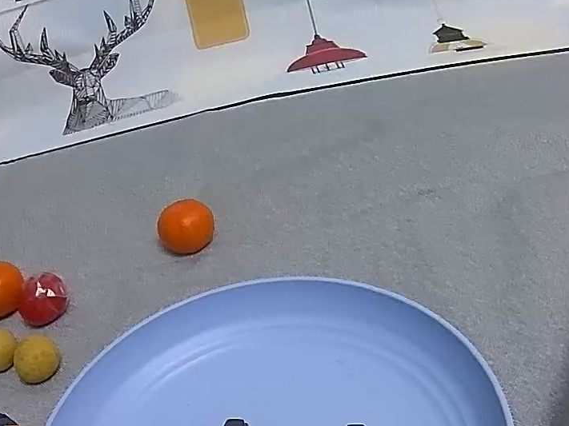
**How wide is the small orange seen at (184, 228) where the fingers would close on it?
a) 2.0 cm b) 3.7 cm c) 1.0 cm**
b

**how far away is the red fruit seen at (42, 304) from the light blue plate seen at (318, 358)
a) 17.3 cm b) 8.3 cm**
a

**Camera-to-light blue plate seen at (318, 358) range?
a) 53.3 cm b) 15.4 cm c) 28.7 cm d) 99.1 cm**
c

**How far off is the red fruit seen at (42, 304) from whoever took this picture?
a) 34.0 cm b) 20.6 cm c) 56.2 cm d) 92.8 cm**
a

